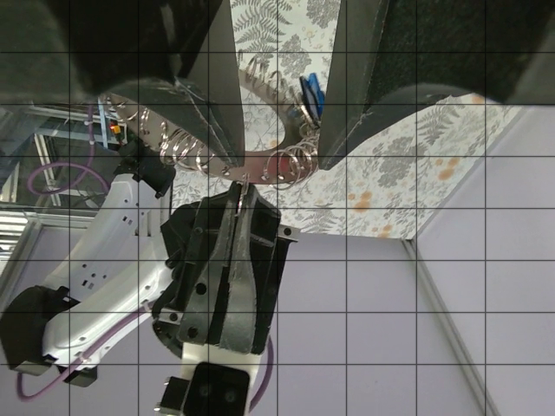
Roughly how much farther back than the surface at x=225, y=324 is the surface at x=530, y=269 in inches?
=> Approx. 19.1 inches
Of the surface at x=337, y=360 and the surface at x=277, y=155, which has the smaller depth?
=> The surface at x=277, y=155
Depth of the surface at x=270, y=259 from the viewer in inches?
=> Approx. 9.4 inches
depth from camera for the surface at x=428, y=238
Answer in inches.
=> Approx. 39.5 inches
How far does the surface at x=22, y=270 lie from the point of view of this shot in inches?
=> Approx. 27.9 inches
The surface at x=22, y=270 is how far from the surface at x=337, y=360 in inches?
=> Approx. 28.0 inches
